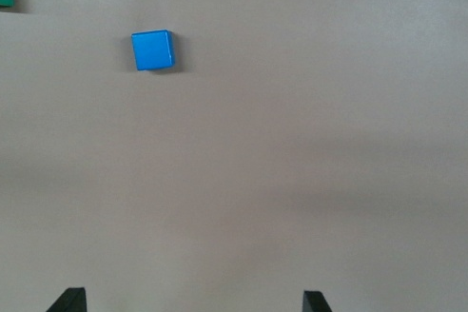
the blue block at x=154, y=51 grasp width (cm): 5.3
